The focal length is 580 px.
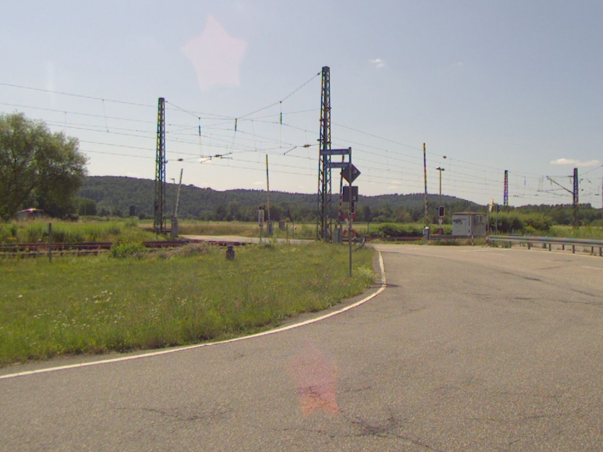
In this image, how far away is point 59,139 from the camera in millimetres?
66227

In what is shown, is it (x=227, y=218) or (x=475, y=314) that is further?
(x=227, y=218)

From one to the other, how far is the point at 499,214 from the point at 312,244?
2564 cm

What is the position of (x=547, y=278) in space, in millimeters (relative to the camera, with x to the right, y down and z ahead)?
(6385, 1319, 15310)

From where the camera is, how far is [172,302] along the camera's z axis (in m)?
8.88

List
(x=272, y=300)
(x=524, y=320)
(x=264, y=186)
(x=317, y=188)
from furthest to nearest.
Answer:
(x=264, y=186), (x=317, y=188), (x=272, y=300), (x=524, y=320)

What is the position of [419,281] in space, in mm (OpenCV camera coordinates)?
(2756, 1262, 13777)

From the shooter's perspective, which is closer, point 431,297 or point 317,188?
point 431,297

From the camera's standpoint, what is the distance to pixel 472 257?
23.4 meters

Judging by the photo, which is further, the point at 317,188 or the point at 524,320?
the point at 317,188

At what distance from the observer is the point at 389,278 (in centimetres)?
1470

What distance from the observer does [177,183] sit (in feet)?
156

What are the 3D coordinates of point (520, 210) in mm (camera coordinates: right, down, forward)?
(21282, -1536, 56978)

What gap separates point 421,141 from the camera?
44.0m

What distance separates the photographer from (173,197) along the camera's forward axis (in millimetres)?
47573

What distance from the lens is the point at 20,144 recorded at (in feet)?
203

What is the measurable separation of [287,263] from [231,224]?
4437 centimetres

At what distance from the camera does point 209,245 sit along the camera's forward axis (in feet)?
98.1

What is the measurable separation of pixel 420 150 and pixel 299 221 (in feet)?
68.8

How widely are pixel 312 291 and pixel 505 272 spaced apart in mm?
7757

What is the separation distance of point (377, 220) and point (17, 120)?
42.4 metres

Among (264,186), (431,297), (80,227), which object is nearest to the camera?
(431,297)

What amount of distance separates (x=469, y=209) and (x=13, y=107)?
1888 inches
